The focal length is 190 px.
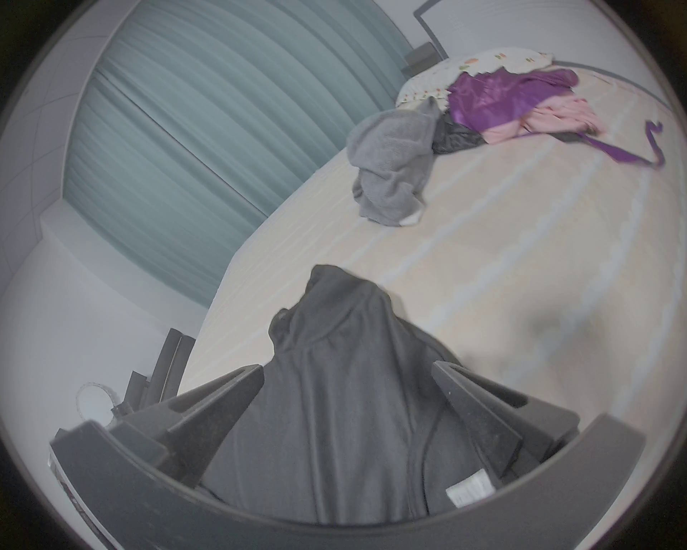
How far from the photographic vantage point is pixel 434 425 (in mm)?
103

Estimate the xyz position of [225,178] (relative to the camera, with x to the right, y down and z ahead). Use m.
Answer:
(-0.907, -0.741, 1.182)

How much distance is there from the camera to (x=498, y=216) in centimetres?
16.0

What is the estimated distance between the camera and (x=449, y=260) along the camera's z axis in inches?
6.98

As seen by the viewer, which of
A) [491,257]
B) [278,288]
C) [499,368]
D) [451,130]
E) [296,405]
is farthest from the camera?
[278,288]

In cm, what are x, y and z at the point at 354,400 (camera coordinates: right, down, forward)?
(1.1, 11.8, 15.6)

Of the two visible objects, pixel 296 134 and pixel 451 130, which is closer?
pixel 451 130

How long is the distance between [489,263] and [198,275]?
239.5 centimetres

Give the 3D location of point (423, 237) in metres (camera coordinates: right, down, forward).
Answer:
(0.099, -0.045, 0.216)

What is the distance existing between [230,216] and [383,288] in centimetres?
162.1

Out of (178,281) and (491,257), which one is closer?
(491,257)

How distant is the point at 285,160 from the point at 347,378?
4.691 feet

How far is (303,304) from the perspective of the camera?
266 millimetres

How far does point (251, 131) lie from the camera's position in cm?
101.0

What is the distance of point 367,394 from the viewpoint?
151 millimetres

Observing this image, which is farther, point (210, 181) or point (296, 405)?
point (210, 181)

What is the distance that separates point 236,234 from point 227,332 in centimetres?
128.8

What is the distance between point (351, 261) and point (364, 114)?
1335 mm

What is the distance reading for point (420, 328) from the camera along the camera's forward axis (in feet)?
0.53

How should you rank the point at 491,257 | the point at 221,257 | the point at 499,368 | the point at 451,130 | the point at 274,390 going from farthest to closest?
the point at 221,257 > the point at 451,130 > the point at 274,390 > the point at 491,257 > the point at 499,368

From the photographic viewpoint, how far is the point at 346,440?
0.13 metres

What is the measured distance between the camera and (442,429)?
100 mm

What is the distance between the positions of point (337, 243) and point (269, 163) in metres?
1.24
